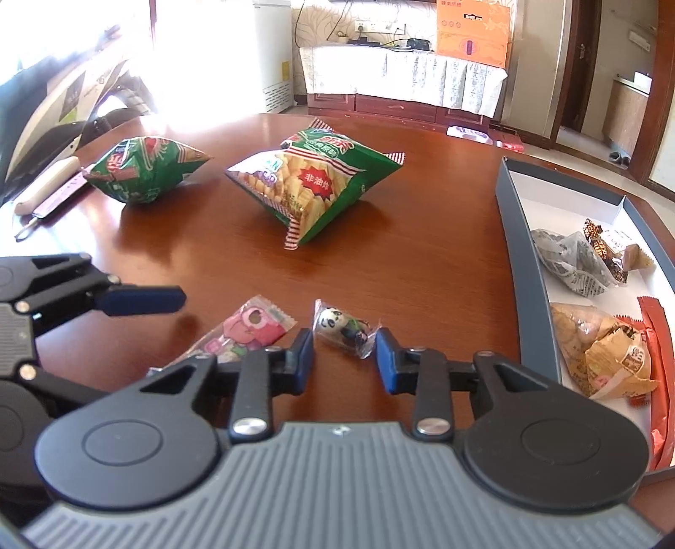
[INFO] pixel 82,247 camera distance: 10 in
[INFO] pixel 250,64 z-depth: 63 in
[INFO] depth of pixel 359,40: 73 in
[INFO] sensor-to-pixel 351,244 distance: 10 in
